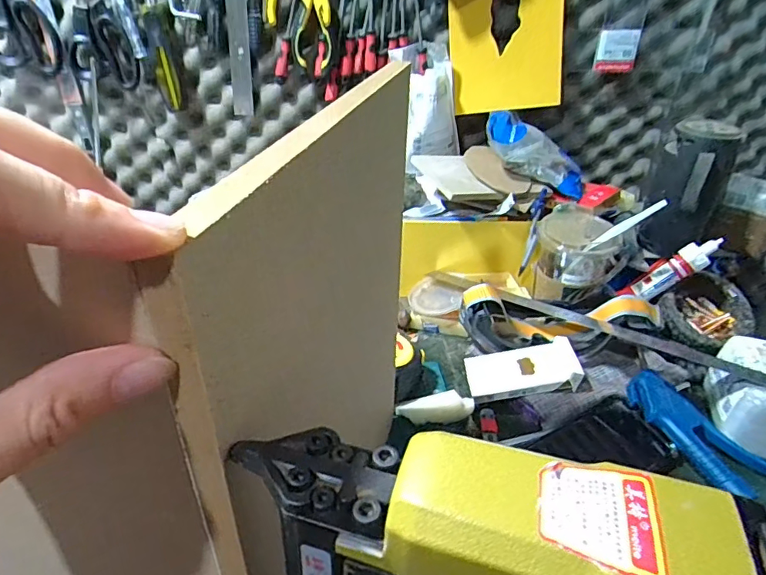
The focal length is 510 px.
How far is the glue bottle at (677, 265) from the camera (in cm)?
60.3
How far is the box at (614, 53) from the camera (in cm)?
67.0
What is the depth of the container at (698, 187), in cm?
58.1
